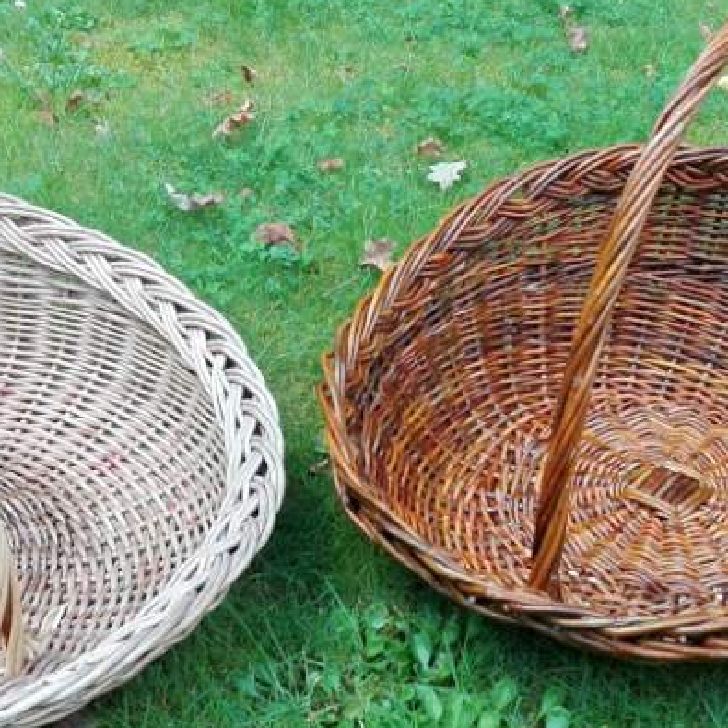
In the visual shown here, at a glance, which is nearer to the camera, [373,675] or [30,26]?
[373,675]

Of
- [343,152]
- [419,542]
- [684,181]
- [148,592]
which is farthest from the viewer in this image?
[343,152]

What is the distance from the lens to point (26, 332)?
2.24m

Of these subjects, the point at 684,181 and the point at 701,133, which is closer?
the point at 684,181

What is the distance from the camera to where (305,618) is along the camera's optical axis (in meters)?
1.86

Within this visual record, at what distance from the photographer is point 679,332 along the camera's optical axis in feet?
7.77

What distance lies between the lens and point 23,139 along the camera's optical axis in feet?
9.89

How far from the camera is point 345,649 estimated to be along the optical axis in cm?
181

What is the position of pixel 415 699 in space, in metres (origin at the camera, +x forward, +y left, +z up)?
(1.75, -0.07, -0.48)

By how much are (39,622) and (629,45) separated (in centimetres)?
232

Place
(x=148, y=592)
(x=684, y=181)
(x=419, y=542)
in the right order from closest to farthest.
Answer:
(x=419, y=542)
(x=148, y=592)
(x=684, y=181)

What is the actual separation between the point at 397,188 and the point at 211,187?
0.43 metres

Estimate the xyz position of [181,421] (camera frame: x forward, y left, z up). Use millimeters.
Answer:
(2066, 308, -96)

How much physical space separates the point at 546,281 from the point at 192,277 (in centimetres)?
75

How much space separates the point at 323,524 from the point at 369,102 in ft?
4.82

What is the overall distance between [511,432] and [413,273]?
1.24 ft

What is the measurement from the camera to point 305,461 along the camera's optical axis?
2126 mm

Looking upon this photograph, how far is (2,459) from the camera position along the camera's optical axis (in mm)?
2147

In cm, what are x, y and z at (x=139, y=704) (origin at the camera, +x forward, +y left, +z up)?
(173, 32, -49)

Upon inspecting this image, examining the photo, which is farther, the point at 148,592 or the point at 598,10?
the point at 598,10

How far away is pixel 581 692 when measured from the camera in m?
1.73

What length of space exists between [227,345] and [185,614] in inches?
20.3

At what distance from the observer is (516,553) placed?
1.99 metres
